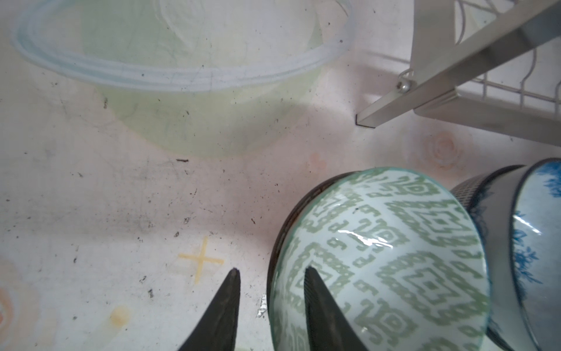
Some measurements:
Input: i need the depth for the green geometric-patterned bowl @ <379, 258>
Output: Roughly 5.7 inches.
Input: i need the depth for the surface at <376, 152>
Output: Roughly 7.2 inches.
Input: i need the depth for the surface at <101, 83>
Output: Roughly 5.9 inches.
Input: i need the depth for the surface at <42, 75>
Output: Roughly 5.7 inches.
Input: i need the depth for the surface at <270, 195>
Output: Roughly 6.4 inches.
